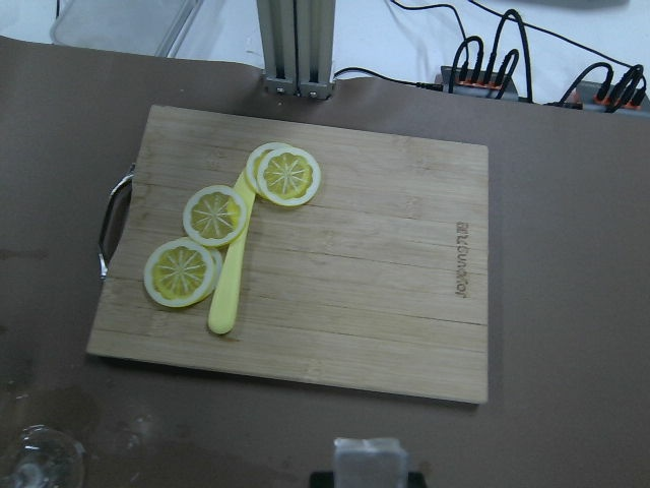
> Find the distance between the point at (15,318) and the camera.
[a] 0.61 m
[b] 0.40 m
b
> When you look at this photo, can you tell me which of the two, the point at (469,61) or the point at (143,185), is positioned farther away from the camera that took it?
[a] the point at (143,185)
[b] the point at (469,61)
b
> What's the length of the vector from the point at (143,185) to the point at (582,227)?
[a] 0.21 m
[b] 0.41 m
b
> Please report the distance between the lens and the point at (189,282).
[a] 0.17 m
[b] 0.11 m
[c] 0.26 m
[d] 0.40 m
d
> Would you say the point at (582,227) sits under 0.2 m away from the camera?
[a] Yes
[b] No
b
